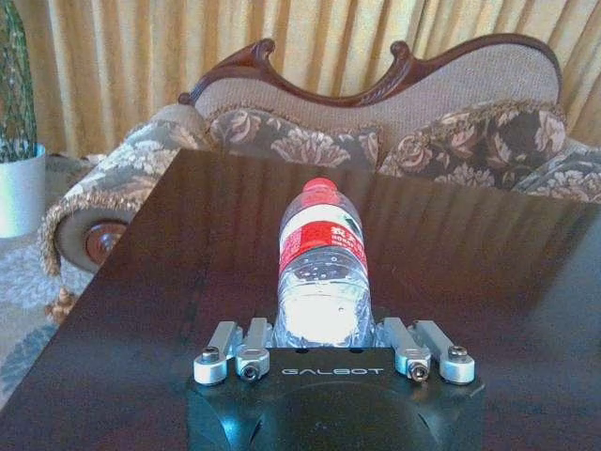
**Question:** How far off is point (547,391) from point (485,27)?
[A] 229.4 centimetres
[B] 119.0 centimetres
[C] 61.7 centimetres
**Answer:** A

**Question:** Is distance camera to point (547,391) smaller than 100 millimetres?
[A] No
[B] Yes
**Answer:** A

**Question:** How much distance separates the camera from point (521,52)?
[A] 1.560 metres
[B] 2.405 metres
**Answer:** A

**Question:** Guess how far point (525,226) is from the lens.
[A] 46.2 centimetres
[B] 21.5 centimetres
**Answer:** A

